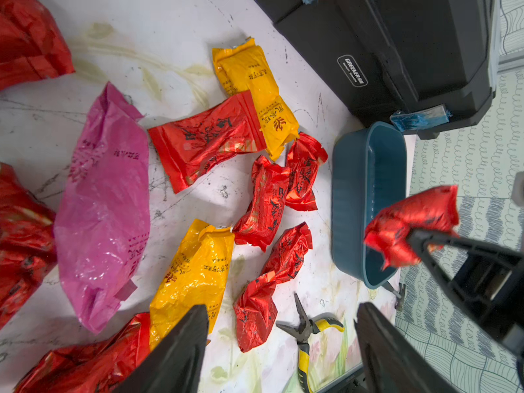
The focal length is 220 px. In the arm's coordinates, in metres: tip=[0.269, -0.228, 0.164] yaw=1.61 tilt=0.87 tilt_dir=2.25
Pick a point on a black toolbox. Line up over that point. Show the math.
Black toolbox: at (396, 55)
Going straight down, the gripper lands at: (188, 261)
Offset right in the image ≈ 0.202 m
Offset up in the image ≈ 0.197 m
Image right, in the arm's axes = (cos(yaw), sin(yaw)) = (cos(1.61), sin(1.61)) = (-0.039, 0.999)
Image up, in the arm's axes = (-sin(yaw), cos(yaw)) = (-0.999, -0.039)
Move = offset right * image right + offset up * image up = 0.202 * (-0.039, 0.999) + 0.197 * (-0.999, -0.039) = (-0.205, 0.194) m
Goal = tip + move = (0.269, -0.228) + (-0.205, 0.194) = (0.064, -0.034) m
Distance to move = sqrt((-0.205)^2 + 0.194^2) = 0.282 m
Lined up to begin with (within 0.02 m)? 0.282 >= 0.02, so no
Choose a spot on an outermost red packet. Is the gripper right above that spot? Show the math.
Outermost red packet: at (196, 142)
Going straight down, the gripper lands at: (188, 261)
Offset right in the image ≈ 0.015 m
Offset up in the image ≈ 0.092 m
Image right, in the arm's axes = (cos(yaw), sin(yaw)) = (cos(1.61), sin(1.61)) = (-0.039, 0.999)
Image up, in the arm's axes = (-sin(yaw), cos(yaw)) = (-0.999, -0.039)
Move = offset right * image right + offset up * image up = 0.015 * (-0.039, 0.999) + 0.092 * (-0.999, -0.039) = (-0.092, 0.011) m
Goal = tip + move = (0.269, -0.228) + (-0.092, 0.011) = (0.177, -0.217) m
Distance to move = sqrt((-0.092)^2 + 0.011^2) = 0.093 m
Lined up (within 0.02 m)? 0.093 >= 0.02, so no
